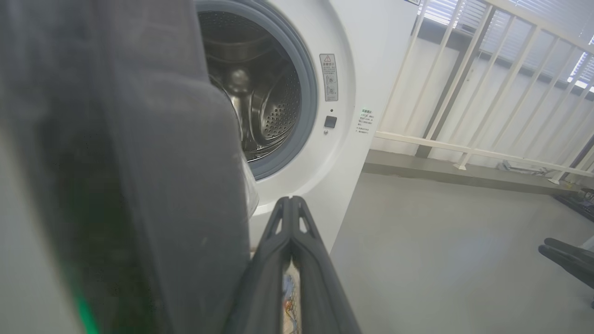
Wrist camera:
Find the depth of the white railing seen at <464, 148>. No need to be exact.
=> 1.39 m.
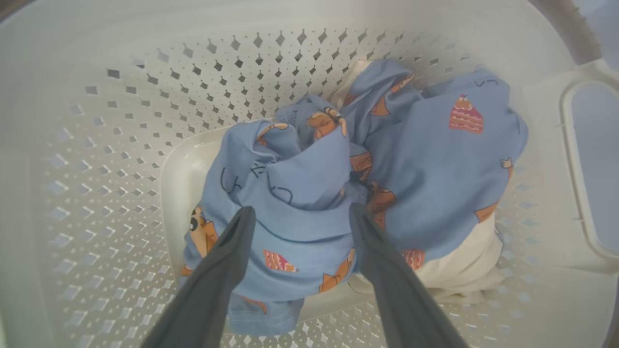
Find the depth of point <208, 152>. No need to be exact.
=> 0.20 m.
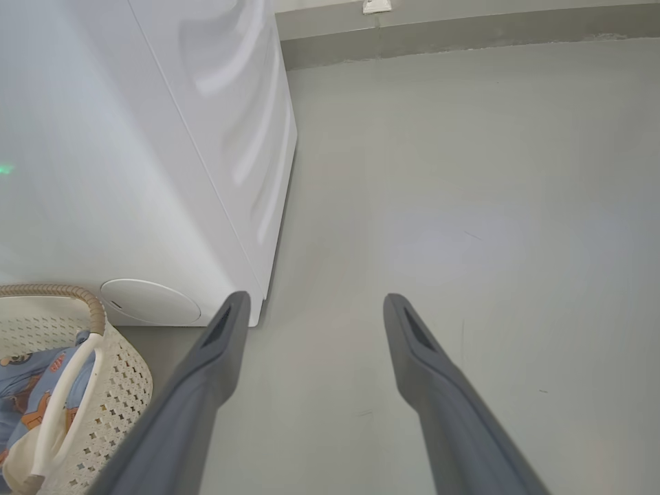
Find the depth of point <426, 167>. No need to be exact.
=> 0.57 m.
